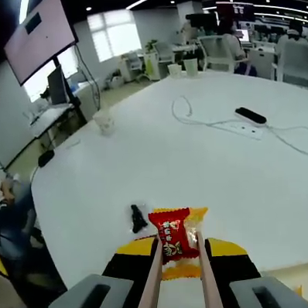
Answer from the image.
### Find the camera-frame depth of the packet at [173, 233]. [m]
0.103

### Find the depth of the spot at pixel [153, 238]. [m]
0.097

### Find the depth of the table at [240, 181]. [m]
0.302

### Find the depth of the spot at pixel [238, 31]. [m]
1.850

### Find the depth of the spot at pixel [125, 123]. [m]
0.650

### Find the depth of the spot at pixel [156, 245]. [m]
0.092

